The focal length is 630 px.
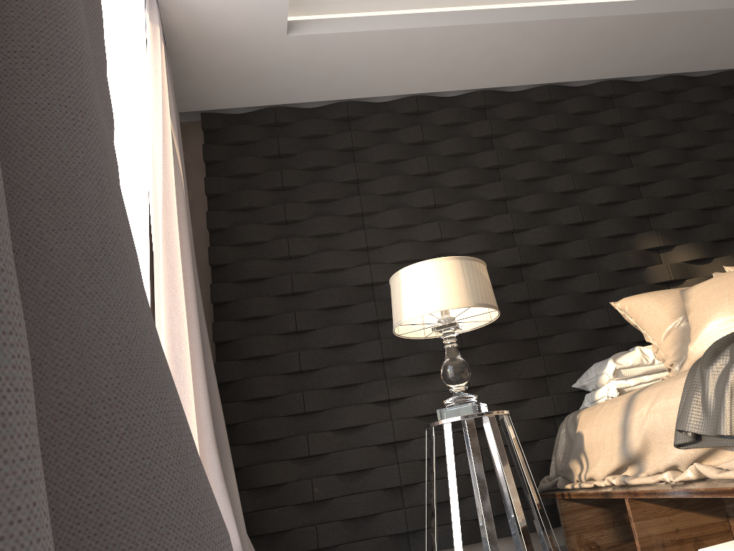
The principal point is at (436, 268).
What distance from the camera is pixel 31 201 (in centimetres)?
37

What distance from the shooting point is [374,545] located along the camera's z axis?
2.81 metres

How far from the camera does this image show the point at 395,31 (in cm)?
312

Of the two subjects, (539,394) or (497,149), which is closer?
(539,394)

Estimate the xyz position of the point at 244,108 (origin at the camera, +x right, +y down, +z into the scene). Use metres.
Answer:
(-1.09, -0.91, 3.59)

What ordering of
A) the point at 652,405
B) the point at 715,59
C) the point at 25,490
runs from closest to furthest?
the point at 25,490 < the point at 652,405 < the point at 715,59

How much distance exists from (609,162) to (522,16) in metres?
0.96

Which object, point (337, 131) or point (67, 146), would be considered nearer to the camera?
point (67, 146)

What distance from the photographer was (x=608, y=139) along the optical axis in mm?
3690

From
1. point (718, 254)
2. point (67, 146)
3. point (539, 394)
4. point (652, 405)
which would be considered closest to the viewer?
point (67, 146)

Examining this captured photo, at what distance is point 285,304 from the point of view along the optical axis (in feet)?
10.4

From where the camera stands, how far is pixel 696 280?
11.2 ft

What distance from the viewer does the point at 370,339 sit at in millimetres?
3157

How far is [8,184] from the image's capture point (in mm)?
373

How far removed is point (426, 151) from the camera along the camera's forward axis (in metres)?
3.57

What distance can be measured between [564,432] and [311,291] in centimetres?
141

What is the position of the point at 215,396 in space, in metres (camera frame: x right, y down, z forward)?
(-0.94, 0.54, 2.68)

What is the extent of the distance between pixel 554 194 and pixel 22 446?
3434mm

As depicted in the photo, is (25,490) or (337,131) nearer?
(25,490)

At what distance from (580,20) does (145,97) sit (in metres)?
2.18

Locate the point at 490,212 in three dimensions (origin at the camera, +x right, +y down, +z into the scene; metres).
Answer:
(0.30, -0.31, 3.45)

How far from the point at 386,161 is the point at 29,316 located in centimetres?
321

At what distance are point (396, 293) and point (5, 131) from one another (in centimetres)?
227
